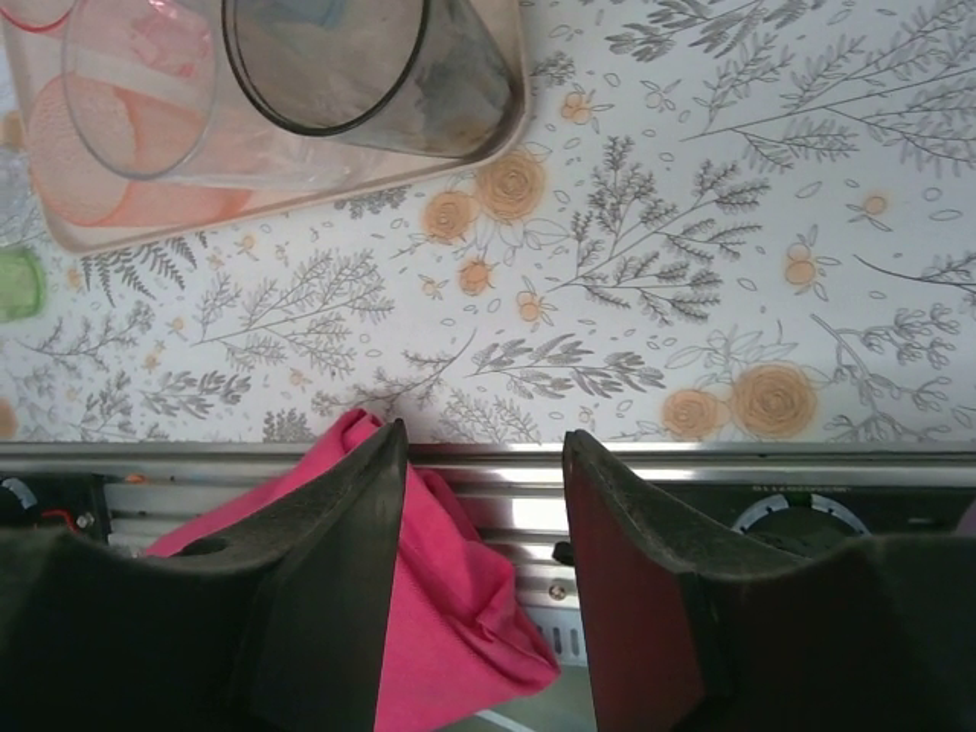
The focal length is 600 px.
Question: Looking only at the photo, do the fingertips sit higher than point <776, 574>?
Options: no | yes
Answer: yes

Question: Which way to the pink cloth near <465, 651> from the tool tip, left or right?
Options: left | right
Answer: left

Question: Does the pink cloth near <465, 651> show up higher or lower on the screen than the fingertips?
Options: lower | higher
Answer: lower

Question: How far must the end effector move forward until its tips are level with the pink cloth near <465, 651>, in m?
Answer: 0.009 m

